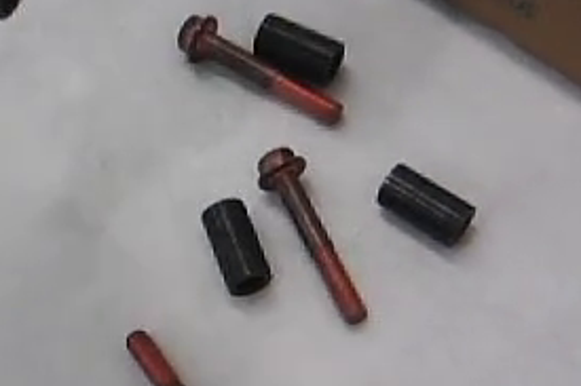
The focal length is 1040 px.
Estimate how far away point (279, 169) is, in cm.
39.8
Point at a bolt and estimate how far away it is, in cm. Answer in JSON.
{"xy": [284, 165], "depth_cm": 39.7}
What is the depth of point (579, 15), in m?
0.378
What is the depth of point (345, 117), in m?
0.419
